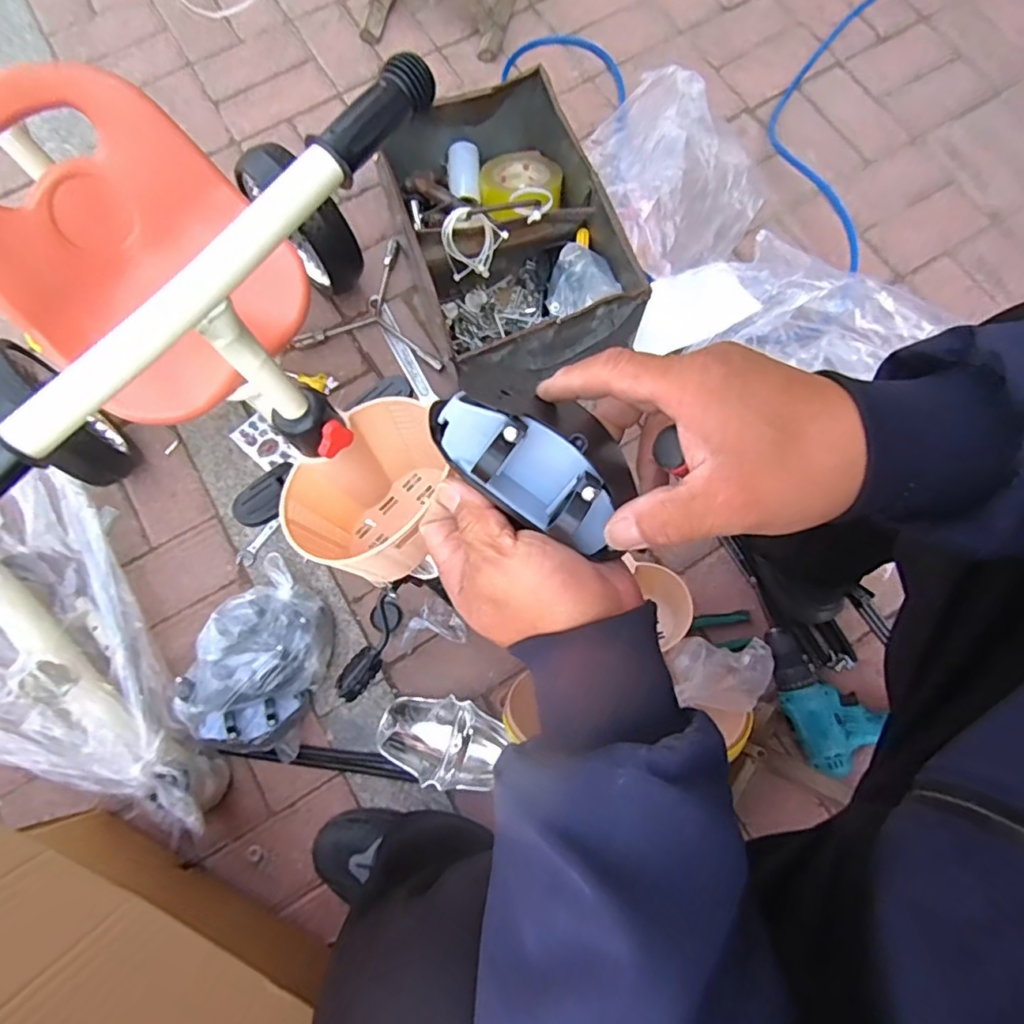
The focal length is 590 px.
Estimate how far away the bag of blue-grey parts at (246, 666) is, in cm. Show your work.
Edge pixels: (280, 556), (204, 742)
Real size parallel to the image plane ≈ 25.5 cm
Size in the image = √((280 - 204)² + (742 - 556)²) = 201 px
Depth = focal length · real size / size in the image = 590 · 25.5 / 201 = 74.9 cm
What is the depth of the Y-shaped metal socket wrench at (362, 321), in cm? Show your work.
Edge pixels: (292, 343), (444, 366)
Real size parallel to the image plane ≈ 23.9 cm
Size in the image = √((444 - 292)² + (366 - 343)²) = 154 px
Depth = focal length · real size / size in the image = 590 · 23.9 / 154 = 91.6 cm
